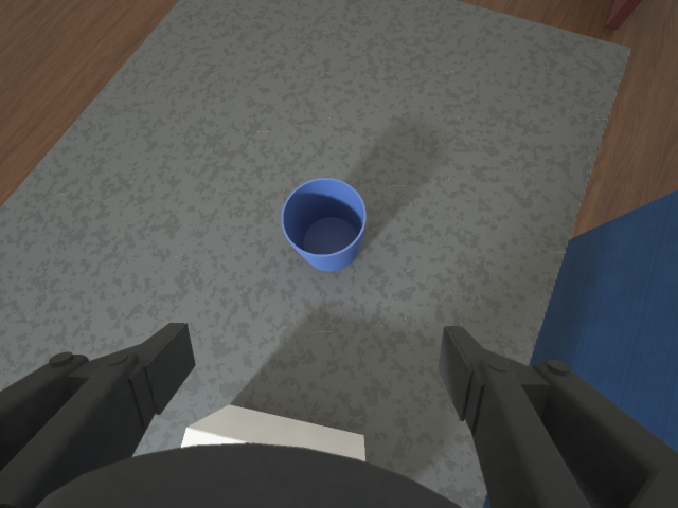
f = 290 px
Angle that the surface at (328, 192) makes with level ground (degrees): 87
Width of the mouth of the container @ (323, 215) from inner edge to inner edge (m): 0.08
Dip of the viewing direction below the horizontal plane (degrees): 73
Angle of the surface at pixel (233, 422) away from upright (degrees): 0
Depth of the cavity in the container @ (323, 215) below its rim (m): 0.08
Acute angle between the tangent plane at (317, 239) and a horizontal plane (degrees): 0
